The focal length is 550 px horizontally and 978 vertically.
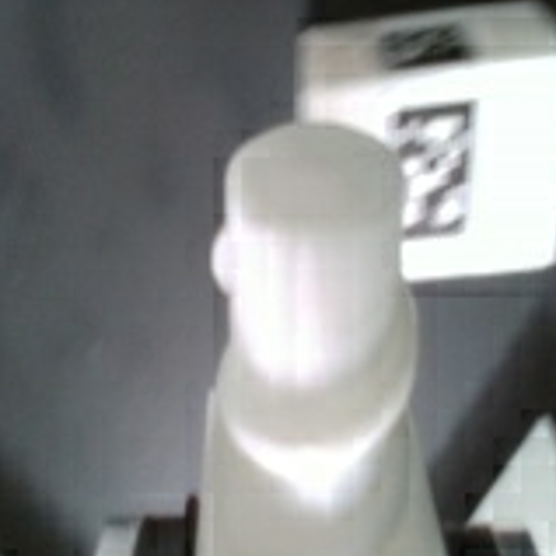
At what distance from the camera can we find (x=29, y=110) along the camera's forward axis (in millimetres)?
162

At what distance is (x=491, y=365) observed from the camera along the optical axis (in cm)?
18.3

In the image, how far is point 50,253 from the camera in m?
0.174

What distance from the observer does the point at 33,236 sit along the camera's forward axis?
0.567 feet

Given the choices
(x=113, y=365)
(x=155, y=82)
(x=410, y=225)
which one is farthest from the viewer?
(x=113, y=365)

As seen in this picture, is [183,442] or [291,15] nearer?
[291,15]

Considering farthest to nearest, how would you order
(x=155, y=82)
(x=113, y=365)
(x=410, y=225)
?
(x=113, y=365)
(x=155, y=82)
(x=410, y=225)

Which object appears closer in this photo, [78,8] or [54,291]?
[78,8]

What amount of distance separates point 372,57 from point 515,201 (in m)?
0.040

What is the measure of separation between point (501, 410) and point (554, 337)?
0.021 meters

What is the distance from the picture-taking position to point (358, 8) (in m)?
0.153

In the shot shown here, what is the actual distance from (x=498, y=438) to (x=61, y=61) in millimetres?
156

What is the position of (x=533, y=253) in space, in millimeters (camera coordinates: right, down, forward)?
(64, -3, 139)

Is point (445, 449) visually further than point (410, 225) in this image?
Yes

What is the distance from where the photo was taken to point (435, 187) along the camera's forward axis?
0.135 m

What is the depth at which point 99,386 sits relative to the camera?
0.615ft

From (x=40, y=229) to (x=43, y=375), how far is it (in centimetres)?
3.1

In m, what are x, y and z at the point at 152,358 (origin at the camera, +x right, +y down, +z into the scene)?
(-0.042, 0.015, 0.184)

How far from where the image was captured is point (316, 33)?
15.3 cm

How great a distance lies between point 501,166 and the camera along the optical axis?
134 millimetres

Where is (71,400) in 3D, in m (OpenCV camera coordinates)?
(-0.070, 0.024, 0.189)

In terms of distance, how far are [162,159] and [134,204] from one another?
13 millimetres

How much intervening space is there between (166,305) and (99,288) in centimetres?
2.1
